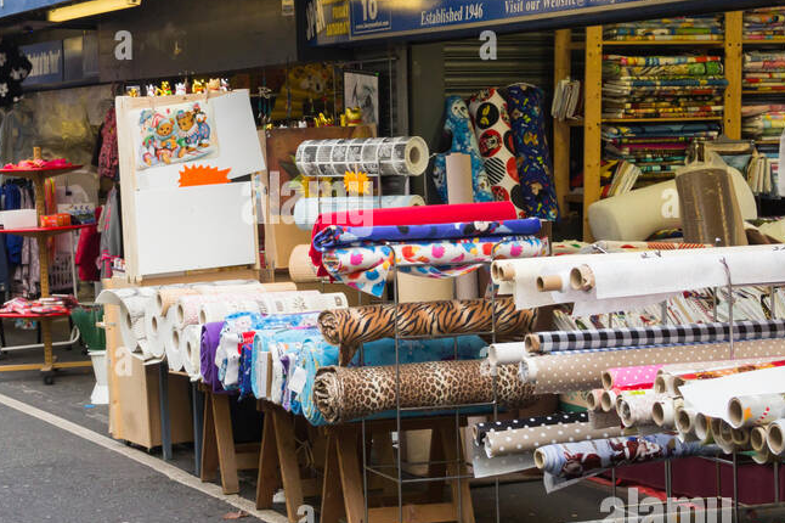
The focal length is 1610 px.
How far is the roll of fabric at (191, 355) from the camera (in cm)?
818.4
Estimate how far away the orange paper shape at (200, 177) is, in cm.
993.8
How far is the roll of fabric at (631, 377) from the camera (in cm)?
535.5
